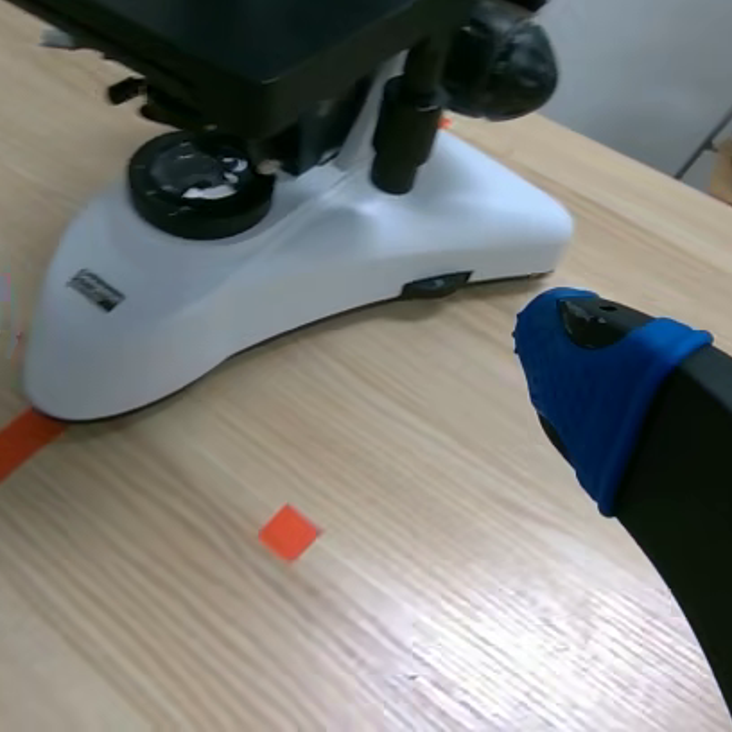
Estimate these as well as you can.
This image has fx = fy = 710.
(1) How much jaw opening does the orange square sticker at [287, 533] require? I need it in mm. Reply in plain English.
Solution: The orange square sticker at [287, 533] measures 18mm across.
